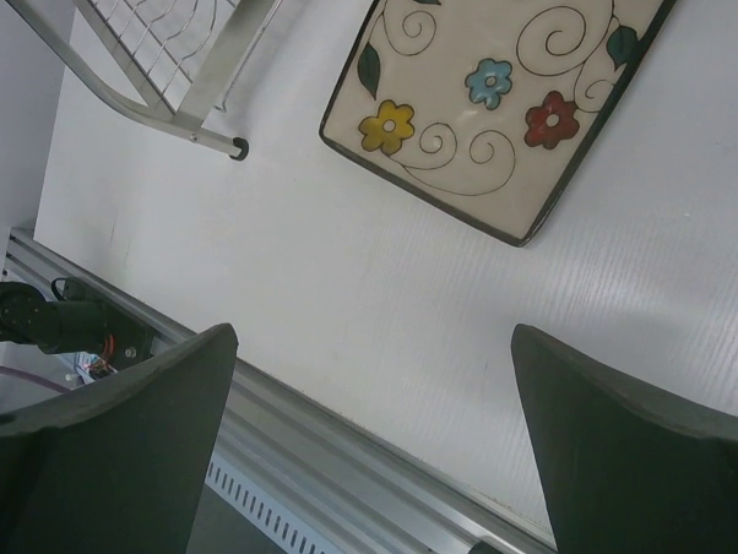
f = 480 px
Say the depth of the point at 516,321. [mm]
335 mm.
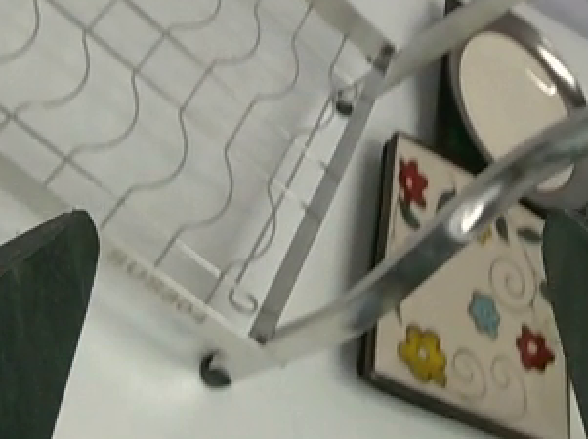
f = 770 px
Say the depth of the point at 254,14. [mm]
566 mm.
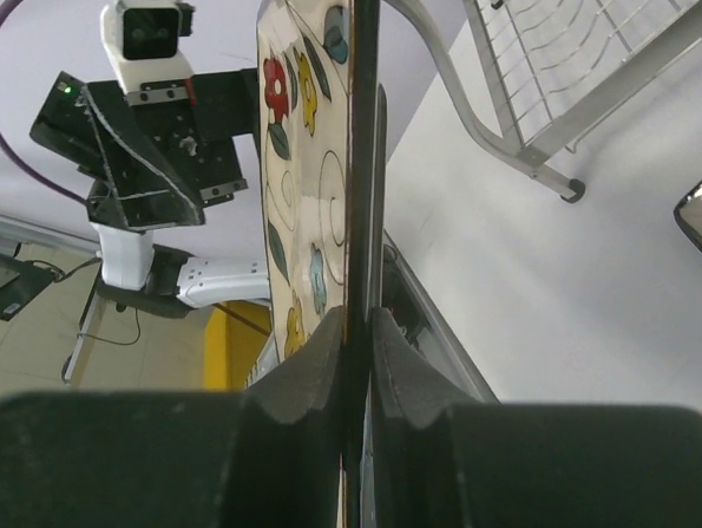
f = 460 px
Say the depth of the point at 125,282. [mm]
618 mm.
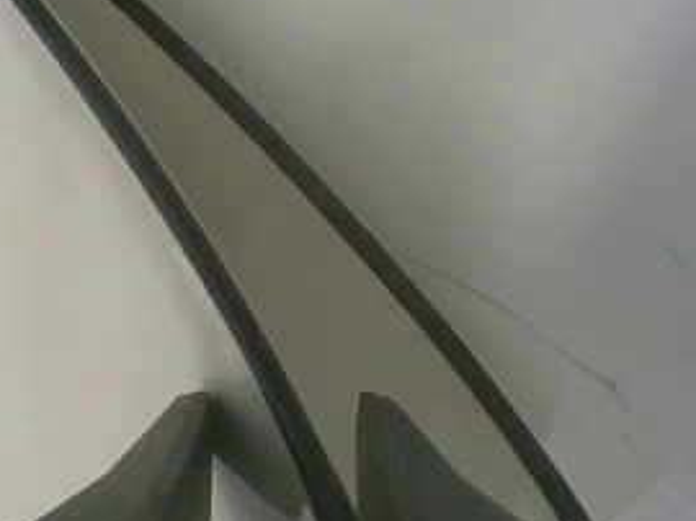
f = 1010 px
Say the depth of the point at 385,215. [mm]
189 mm.
